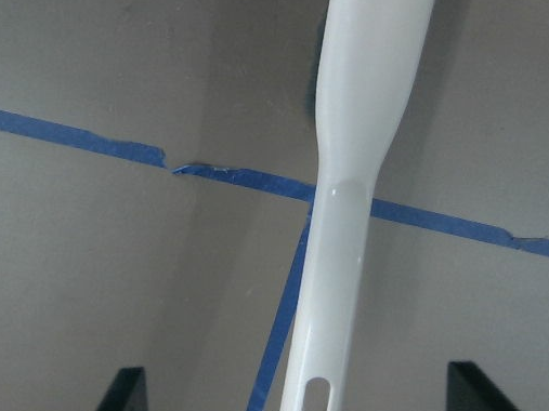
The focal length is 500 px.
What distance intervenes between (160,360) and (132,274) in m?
0.057

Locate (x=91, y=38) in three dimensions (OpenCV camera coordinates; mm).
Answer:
(-86, -79, 232)

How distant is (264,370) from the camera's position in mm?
299

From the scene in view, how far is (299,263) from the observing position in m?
0.276

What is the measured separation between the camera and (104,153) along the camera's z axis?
0.250 metres

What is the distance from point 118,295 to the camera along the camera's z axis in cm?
27.6

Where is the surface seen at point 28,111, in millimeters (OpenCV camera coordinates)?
(-120, -46, 241)

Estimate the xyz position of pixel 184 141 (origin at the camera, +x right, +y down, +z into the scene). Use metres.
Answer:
(-0.045, -0.032, 0.251)

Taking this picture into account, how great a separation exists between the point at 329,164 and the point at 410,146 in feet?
0.255

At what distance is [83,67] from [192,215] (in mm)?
90

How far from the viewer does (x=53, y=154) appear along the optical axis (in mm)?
248

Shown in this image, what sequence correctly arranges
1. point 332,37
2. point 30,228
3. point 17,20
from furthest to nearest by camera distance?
point 30,228 → point 17,20 → point 332,37

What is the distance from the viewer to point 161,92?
0.794 feet

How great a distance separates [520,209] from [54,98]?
24.7 centimetres

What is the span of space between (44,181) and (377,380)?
0.220 meters

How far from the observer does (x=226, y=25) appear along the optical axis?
234 millimetres

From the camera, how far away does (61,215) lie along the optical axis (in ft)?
0.850

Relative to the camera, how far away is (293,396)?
0.664 ft

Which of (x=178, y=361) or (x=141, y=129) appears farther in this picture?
(x=178, y=361)

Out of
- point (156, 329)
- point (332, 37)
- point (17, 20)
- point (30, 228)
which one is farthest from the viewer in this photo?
point (156, 329)

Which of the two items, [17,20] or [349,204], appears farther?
[17,20]

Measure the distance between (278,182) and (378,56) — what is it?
0.090m

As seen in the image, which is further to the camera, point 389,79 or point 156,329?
point 156,329
